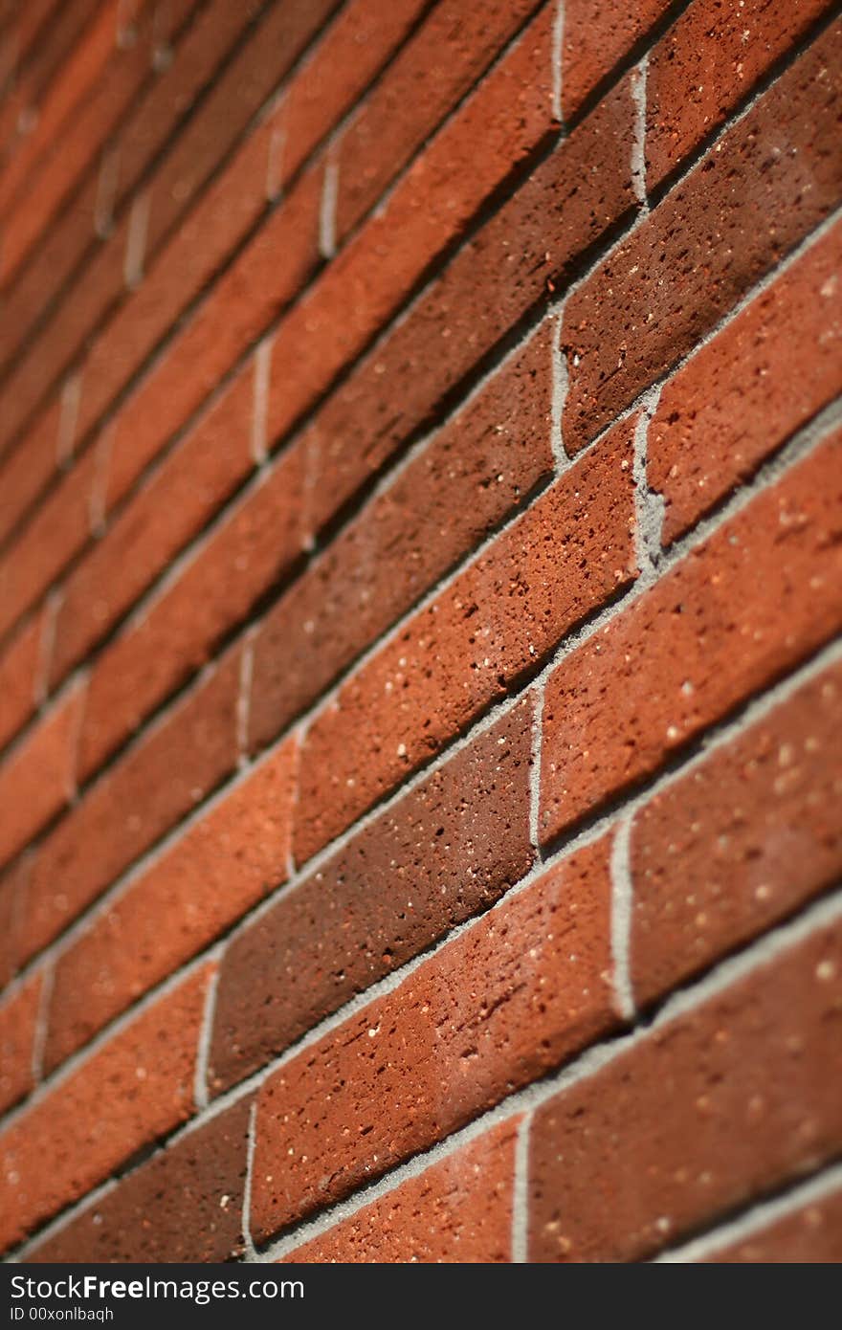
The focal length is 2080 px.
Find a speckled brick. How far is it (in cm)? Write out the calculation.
Location: (464, 307)
Edges: (313, 522), (632, 104)
Size in pixels = sqrt((632 - 313)^2 + (522 - 104)^2) = 526 px
True size ≈ 18.0 cm
Distance = focal length * true size / size in pixels = 2080 * 18.0 / 526 = 71.2 cm
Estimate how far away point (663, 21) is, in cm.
66.4
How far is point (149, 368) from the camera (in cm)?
93.9
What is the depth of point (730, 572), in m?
0.56
